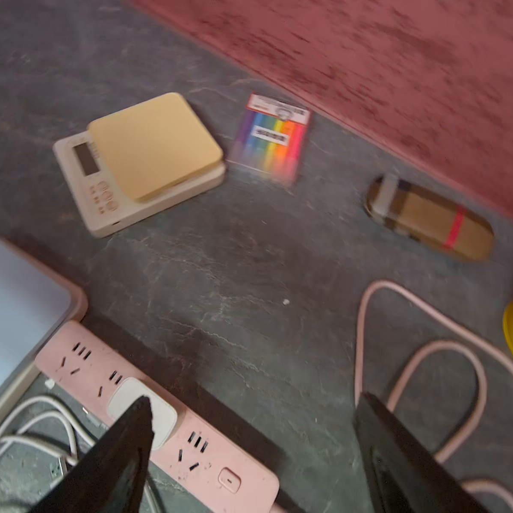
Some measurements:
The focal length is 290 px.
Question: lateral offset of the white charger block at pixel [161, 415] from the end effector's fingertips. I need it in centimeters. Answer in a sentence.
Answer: The off-center distance of the white charger block at pixel [161, 415] from the gripper centerline is 6.2 cm to the left.

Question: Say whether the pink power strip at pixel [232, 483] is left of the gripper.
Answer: yep

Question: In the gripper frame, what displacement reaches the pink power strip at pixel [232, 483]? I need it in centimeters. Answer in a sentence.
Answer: In the end effector's own frame, reaching the pink power strip at pixel [232, 483] takes a move of 1.6 cm to the left, 16.8 cm down and 6.5 cm forward.

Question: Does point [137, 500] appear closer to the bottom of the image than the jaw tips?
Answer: Yep.

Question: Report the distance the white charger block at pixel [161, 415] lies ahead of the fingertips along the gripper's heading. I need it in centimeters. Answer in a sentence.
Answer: The forward distance from the fingertips along the gripper's pointing direction to the white charger block at pixel [161, 415] is 6.4 cm.

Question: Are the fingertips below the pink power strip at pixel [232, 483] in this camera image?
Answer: Nope.

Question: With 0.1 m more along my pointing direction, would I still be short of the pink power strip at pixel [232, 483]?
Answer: nope

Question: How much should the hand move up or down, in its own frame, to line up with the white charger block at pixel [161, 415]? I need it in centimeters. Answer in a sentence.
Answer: In gripper coordinates, the vertical correction needed to align with the white charger block at pixel [161, 415] is 9.0 cm down.

